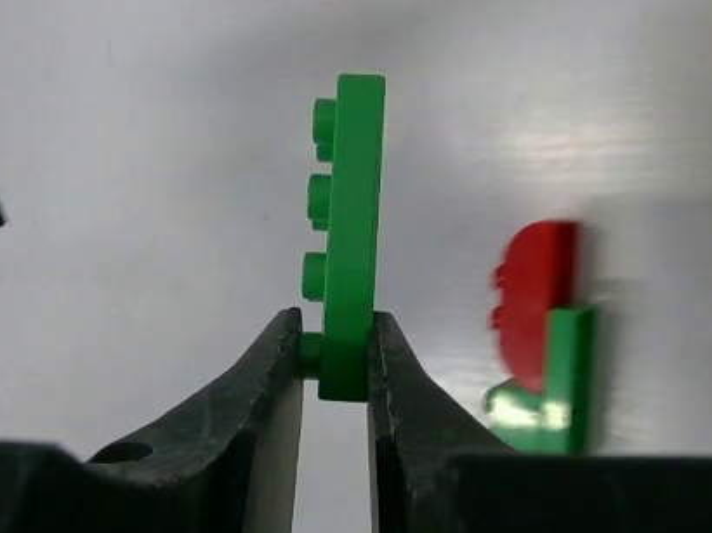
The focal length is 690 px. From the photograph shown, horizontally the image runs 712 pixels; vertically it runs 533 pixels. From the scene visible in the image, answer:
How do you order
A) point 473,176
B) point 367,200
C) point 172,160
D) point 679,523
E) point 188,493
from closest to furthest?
point 679,523
point 188,493
point 367,200
point 473,176
point 172,160

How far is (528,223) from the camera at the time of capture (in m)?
0.272

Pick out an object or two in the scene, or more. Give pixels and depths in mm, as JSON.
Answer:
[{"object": "flat green lego", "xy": [351, 231], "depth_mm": 125}]

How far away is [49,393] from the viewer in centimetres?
46.1

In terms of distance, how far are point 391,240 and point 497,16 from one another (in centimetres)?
10.5

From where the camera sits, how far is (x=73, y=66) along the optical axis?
0.428 meters

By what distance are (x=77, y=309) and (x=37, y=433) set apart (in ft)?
0.331

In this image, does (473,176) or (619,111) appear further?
(473,176)

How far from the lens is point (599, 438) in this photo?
256 mm

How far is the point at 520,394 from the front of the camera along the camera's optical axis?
258 mm

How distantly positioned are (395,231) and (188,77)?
0.510ft

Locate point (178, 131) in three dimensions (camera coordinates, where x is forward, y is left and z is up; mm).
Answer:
(379, 99, 76)

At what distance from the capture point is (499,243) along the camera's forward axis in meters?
0.279

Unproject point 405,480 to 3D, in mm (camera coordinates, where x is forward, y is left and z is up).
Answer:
(40, -3, -12)

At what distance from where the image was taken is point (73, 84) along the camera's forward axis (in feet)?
1.408

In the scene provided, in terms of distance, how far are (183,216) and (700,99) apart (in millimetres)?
263

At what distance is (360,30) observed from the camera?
0.310m

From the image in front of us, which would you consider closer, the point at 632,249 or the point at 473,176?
the point at 632,249
